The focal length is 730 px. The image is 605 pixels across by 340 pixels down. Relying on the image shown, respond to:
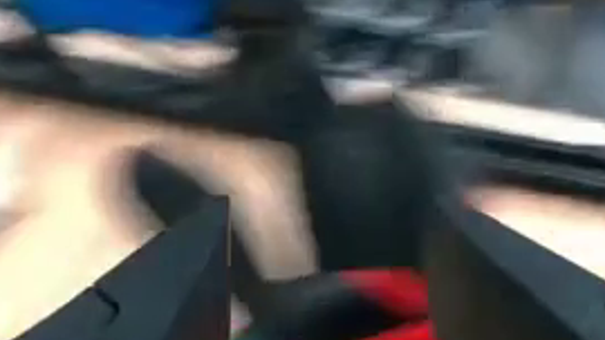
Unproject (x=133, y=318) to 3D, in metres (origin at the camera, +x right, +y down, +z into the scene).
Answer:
(-0.016, 0.014, 0.069)

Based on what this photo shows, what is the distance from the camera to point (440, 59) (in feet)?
7.270

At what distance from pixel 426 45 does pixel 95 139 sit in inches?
69.80

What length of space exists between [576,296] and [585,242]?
1.650 ft

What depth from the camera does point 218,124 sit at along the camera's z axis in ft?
1.887

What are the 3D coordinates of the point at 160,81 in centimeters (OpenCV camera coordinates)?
(-11.8, -7.3, 59.0)

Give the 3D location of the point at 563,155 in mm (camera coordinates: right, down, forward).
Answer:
(217, -14, 625)

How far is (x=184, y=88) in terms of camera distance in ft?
1.929

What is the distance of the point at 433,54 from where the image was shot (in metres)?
2.207

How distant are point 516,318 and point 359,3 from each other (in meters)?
2.130

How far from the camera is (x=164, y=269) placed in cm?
8.0

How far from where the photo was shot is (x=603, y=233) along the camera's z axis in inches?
22.17

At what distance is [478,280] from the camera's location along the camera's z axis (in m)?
0.087

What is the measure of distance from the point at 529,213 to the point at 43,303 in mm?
361

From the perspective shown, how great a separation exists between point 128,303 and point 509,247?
0.044 meters

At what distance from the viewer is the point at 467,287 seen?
3.57 inches

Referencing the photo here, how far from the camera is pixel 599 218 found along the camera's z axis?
0.582m
